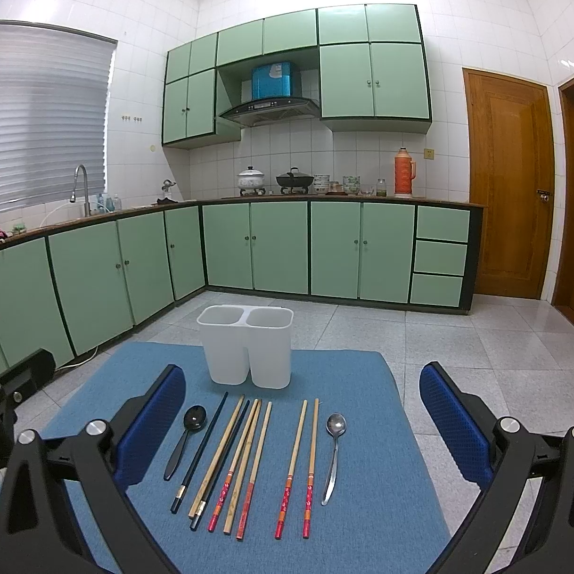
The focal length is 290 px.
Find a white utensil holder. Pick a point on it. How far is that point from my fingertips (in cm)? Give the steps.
Where the fingertips would meet: at (305, 362), depth ≈ 12.9 cm
White utensil holder: at (241, 339), depth ≈ 42.8 cm
Forward = object depth - fingertip depth = 42.8 - 12.9 = 29.9 cm
Right of the fingertips ≈ -9.4 cm
Down from the fingertips ≈ 5.0 cm
Distance = sqrt(forward^2 + right^2 + down^2) = sqrt(29.9^2 + (-9.4)^2 + 5.0^2) = 31.7 cm
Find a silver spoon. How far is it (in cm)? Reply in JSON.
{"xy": [335, 423], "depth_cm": 37.3}
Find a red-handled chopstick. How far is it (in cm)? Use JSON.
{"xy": [291, 471], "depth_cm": 29.3}
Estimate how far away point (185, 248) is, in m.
2.113
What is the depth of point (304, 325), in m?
1.789
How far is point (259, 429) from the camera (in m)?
0.365
